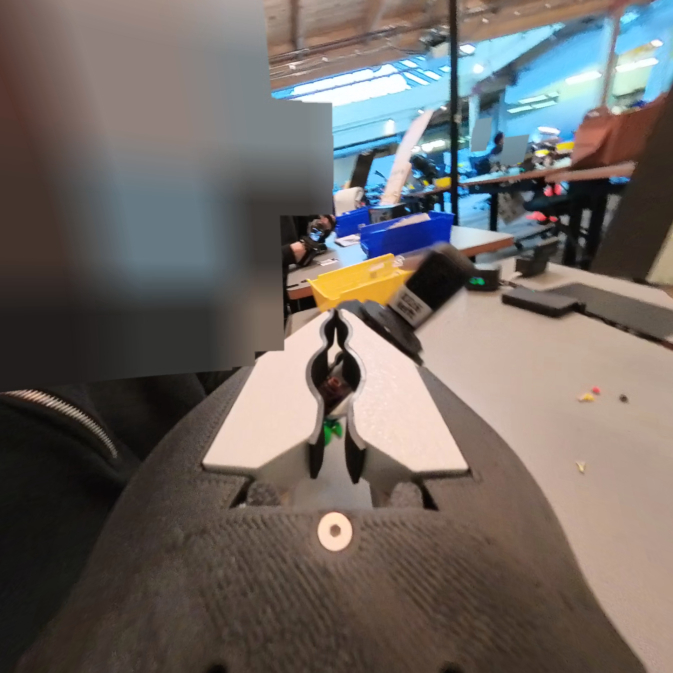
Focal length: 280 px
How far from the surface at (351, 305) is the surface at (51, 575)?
I get 264 mm.
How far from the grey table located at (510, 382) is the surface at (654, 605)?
I get 260 mm.
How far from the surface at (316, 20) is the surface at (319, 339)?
I get 6612 mm.
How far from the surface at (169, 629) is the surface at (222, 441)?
I get 34 mm.
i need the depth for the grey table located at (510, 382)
430 mm.
